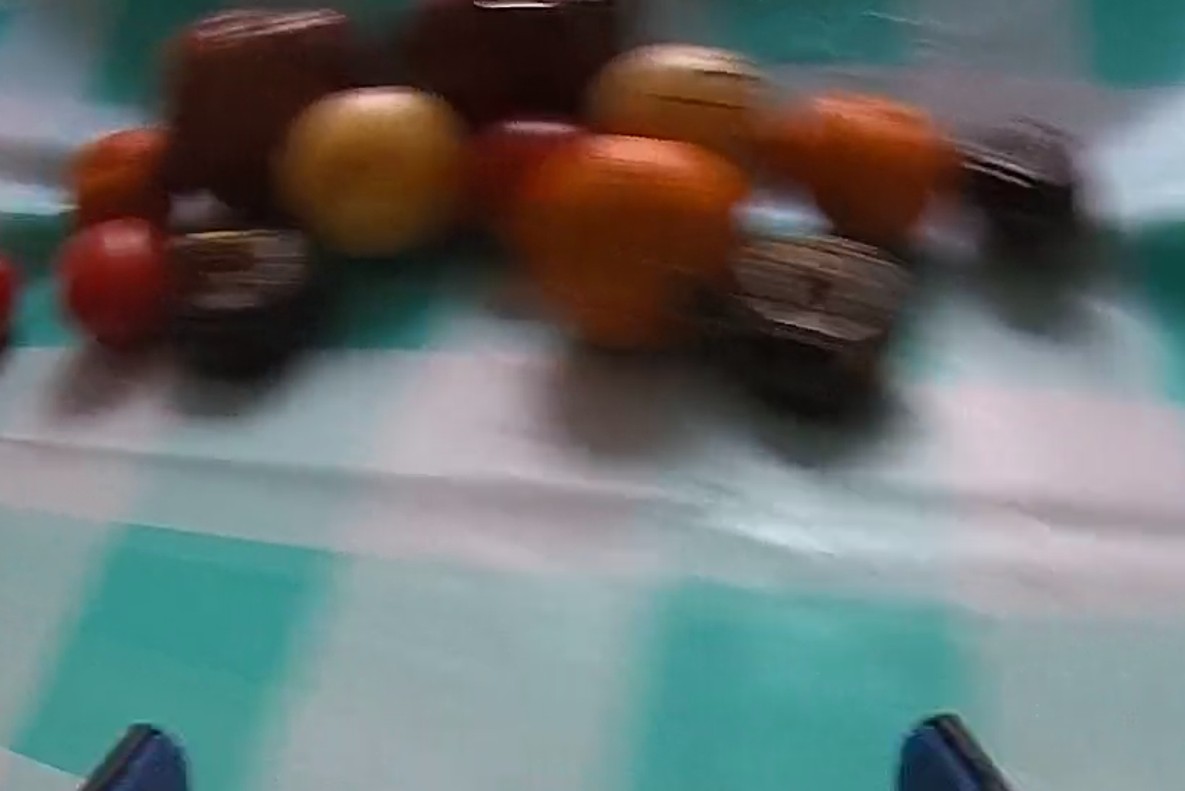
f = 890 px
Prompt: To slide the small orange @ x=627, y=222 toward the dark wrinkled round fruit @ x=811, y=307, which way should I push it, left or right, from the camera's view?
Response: Right

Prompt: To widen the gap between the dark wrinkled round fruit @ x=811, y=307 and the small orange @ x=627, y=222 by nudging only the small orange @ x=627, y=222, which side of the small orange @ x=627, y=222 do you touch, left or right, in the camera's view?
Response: Right

